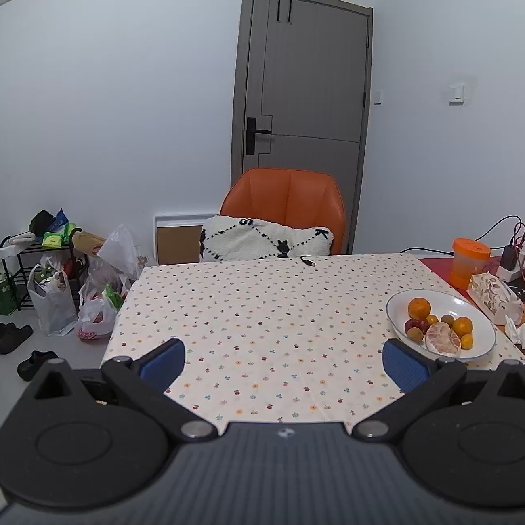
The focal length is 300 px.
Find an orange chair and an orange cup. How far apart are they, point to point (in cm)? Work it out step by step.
Orange chair: pixel (289, 202), depth ≈ 116.9 cm
Orange cup: pixel (471, 262), depth ≈ 61.6 cm
Difference across the image ≈ 49.3 cm
Depth difference = 116.9 − 61.6 = 55.3 cm
Total distance = √(difference across the image² + depth difference²) = √(49.3² + 55.3²) = 74.1 cm
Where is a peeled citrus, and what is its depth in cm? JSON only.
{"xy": [442, 338], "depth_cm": 42.5}
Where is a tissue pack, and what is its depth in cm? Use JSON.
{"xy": [494, 296], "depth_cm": 51.2}
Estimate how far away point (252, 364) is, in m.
0.403
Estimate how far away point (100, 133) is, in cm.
142.4
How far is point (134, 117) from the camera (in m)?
1.451
